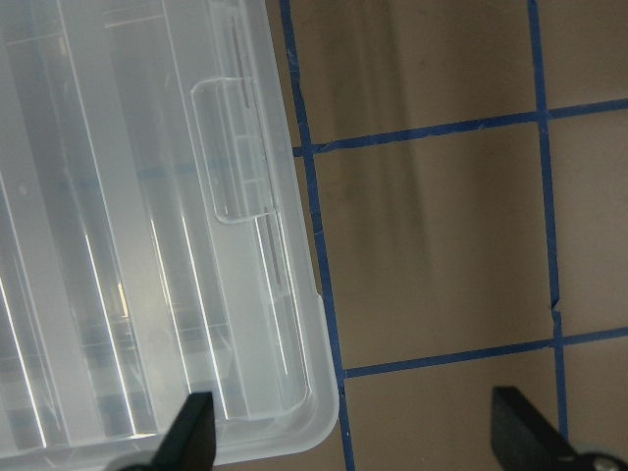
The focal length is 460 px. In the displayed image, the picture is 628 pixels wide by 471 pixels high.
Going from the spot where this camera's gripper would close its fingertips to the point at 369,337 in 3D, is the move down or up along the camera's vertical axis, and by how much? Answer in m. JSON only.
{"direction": "down", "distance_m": 0.051}

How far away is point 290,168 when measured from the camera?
304 mm

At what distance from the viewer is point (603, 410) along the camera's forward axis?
0.51m

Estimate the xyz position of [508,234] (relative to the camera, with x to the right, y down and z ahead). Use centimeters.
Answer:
(20.0, -0.2, 47.4)

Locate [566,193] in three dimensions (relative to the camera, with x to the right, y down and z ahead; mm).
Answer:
(257, -43, 468)

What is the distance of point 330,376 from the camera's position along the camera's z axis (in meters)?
0.35

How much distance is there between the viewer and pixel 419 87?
1.478ft

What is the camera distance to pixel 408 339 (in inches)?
19.26

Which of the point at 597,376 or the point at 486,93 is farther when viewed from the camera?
the point at 597,376

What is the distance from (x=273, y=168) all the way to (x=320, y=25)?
19.9 cm

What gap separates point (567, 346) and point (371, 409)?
22.3 centimetres

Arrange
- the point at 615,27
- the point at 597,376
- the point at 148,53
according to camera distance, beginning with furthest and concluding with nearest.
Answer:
the point at 597,376 > the point at 615,27 > the point at 148,53

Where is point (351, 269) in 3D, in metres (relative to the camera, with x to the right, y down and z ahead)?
(0.037, 0.035, 0.476)

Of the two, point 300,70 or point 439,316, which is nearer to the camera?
point 300,70

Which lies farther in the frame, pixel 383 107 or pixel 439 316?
pixel 439 316

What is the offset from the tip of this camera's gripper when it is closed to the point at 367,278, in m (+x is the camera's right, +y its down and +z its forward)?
(0.042, -0.013, 0.318)

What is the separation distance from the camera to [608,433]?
510 millimetres

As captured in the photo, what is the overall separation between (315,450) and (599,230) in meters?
0.39

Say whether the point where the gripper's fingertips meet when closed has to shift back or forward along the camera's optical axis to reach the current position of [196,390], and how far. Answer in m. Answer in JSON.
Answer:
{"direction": "forward", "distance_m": 0.274}

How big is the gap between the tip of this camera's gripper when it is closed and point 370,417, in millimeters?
373

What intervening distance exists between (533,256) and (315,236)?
9.02 inches

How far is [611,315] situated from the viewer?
48.9cm

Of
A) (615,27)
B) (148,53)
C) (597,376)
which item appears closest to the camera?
(148,53)

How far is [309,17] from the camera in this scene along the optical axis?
0.44 meters

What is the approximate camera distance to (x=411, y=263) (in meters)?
0.48

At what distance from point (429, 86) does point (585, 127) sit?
164 millimetres

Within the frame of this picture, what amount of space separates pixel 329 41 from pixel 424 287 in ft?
0.87
